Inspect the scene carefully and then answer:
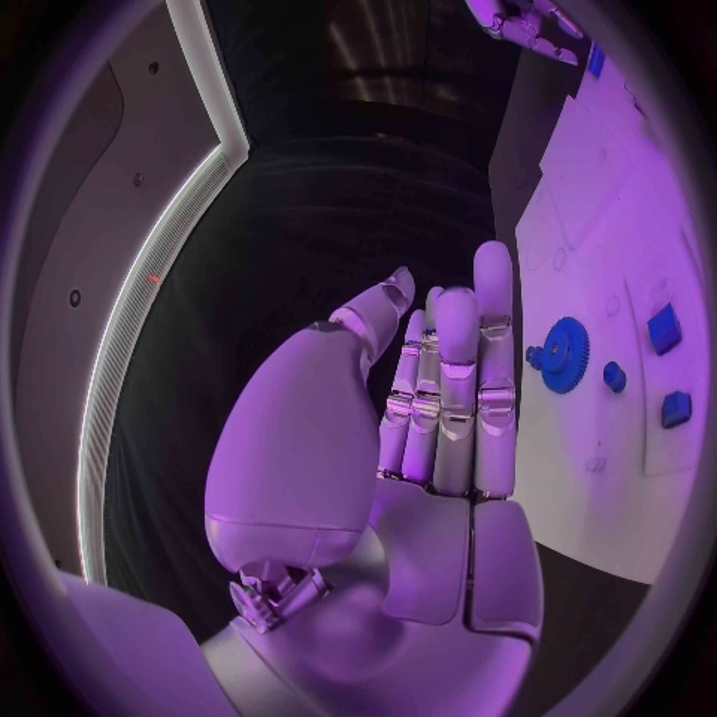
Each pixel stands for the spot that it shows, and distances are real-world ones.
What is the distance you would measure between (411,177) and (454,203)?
0.23 metres

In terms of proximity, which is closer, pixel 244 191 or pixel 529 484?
pixel 529 484

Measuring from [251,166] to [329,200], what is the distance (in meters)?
0.85

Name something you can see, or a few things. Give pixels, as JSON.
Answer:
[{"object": "gear", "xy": [565, 354]}]

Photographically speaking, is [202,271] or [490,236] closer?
[490,236]

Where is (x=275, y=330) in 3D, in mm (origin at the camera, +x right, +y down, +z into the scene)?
(-311, -84, 708)

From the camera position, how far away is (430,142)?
2.681ft

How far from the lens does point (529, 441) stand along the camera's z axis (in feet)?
0.64

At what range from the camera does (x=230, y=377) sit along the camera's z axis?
695 millimetres

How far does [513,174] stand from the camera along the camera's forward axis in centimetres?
29.9

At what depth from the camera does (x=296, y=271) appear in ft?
2.48

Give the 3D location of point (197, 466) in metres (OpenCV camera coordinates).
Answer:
(-0.656, 0.346, 0.627)

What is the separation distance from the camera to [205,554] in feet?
1.63

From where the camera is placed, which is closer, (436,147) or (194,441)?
(194,441)

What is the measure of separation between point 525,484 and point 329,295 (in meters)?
0.68

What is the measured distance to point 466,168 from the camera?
2.570 ft

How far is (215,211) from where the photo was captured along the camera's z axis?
102.9 centimetres

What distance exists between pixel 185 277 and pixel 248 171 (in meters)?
0.73
